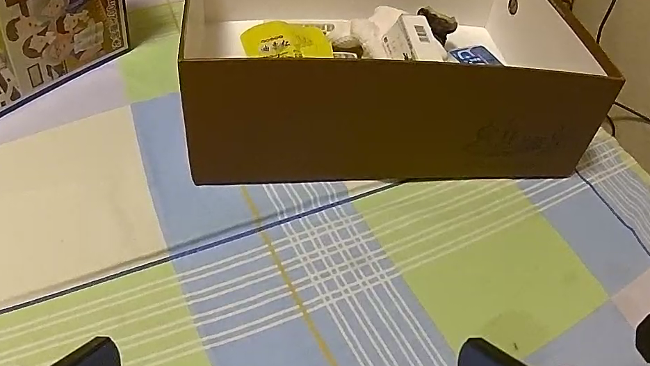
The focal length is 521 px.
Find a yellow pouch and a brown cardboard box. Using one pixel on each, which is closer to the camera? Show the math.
Yellow pouch: pixel (282, 43), depth ≈ 44.3 cm
Brown cardboard box: pixel (393, 130), depth ≈ 37.1 cm
Comparison: 37.1 < 44.3
Closer: brown cardboard box
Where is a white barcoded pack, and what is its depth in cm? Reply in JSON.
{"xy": [407, 36], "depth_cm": 44.1}
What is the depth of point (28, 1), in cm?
38.4
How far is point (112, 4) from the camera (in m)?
0.453
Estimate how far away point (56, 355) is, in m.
0.308
